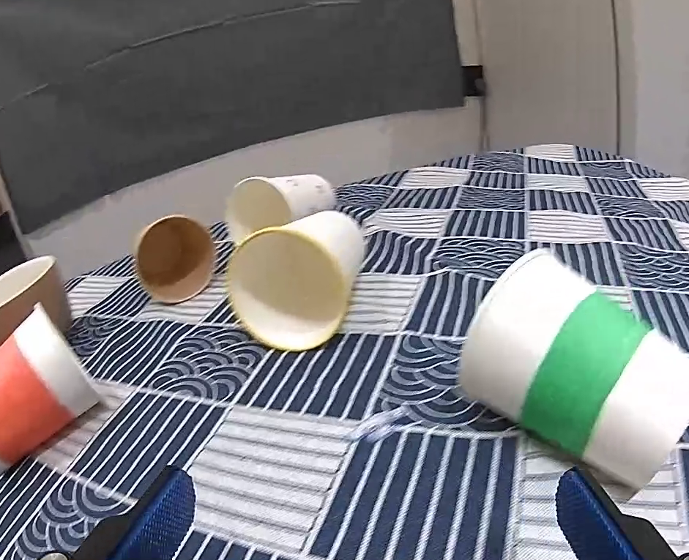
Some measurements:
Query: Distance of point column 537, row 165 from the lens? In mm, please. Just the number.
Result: 567
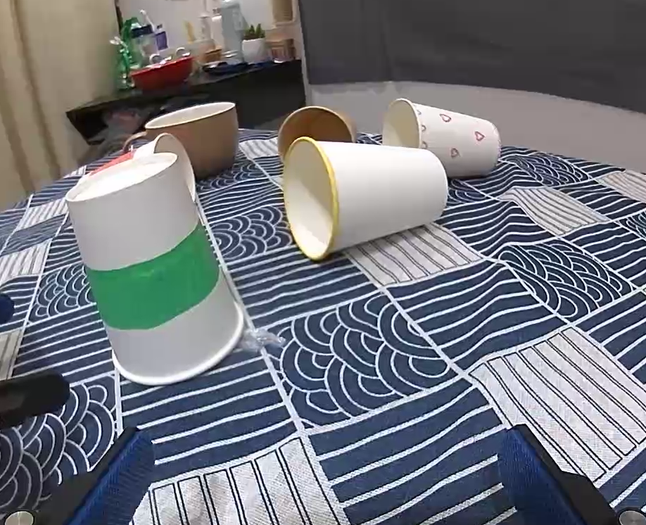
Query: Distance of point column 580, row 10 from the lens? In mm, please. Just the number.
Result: 688
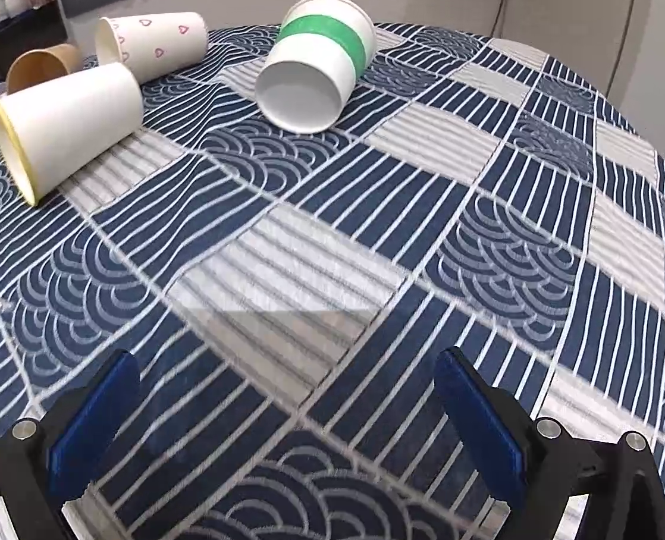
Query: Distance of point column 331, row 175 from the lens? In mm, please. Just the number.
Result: 193
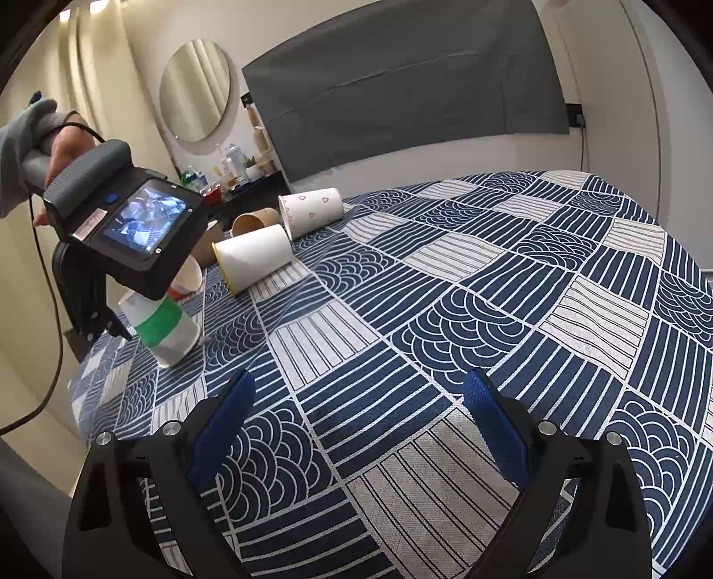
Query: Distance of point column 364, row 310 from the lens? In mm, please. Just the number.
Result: 225
